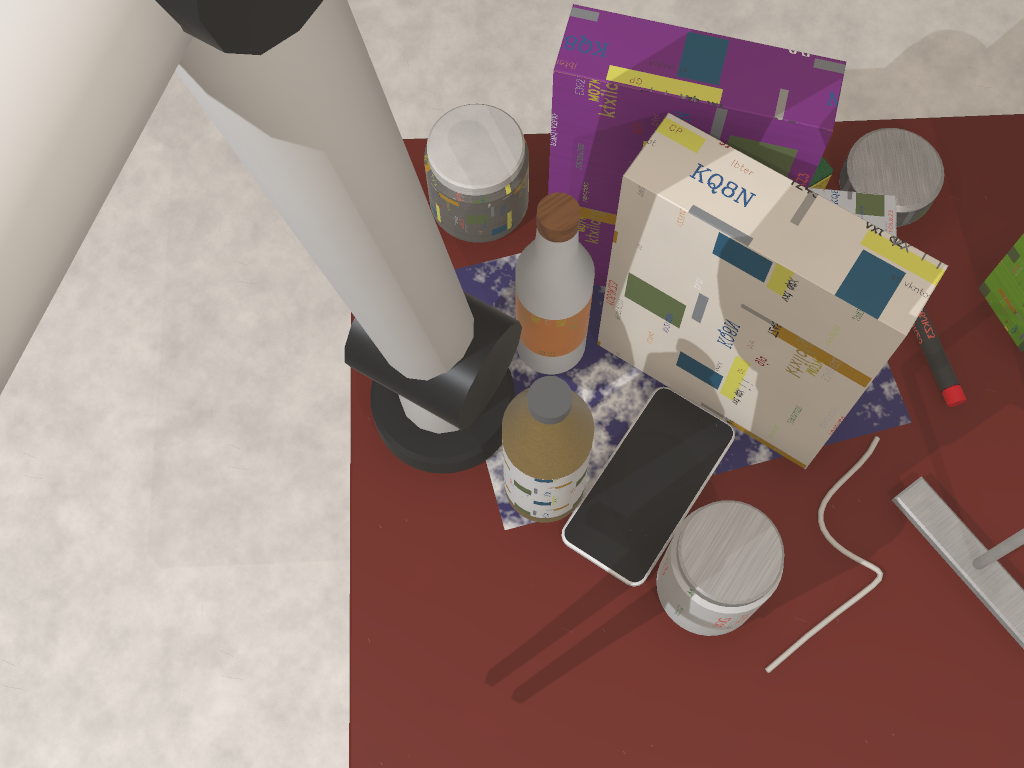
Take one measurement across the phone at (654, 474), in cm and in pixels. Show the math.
True size ≈ 15.9 cm
Edges: (597, 564), (699, 406)
Apparent size = sqrt((699 - 597)^2 + (564 - 406)^2) = 188 px
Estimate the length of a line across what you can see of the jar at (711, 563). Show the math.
True size ≈ 7.9 cm
Edges: (670, 543), (771, 594)
Apparent size = sqrt((771 - 670)^2 + (594 - 543)^2) = 113 px
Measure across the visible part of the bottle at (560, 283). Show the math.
True size ≈ 5.7 cm
Edges: (516, 281), (592, 285)
Apparent size = sqrt((592 - 516)^2 + (285 - 281)^2) = 76 px
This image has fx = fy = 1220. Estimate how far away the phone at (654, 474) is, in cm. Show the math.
Distance from the camera = focal length * true size / apparent size = 1220 * 15.9 / 188 = 103.2 cm
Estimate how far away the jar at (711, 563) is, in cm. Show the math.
Distance from the camera = focal length * true size / apparent size = 1220 * 7.9 / 113 = 85.3 cm
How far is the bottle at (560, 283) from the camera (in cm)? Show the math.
Distance from the camera = focal length * true size / apparent size = 1220 * 5.7 / 76 = 91.5 cm
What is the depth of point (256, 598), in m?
1.728
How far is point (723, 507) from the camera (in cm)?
87.1
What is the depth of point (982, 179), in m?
1.105
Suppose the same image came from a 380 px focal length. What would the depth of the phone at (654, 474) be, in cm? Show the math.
Distance from the camera = focal length * true size / apparent size = 380 * 15.9 / 188 = 32.1 cm
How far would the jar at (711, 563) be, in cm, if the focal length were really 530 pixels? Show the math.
Distance from the camera = focal length * true size / apparent size = 530 * 7.9 / 113 = 37.1 cm
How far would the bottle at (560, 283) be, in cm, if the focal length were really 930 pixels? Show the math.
Distance from the camera = focal length * true size / apparent size = 930 * 5.7 / 76 = 69.8 cm
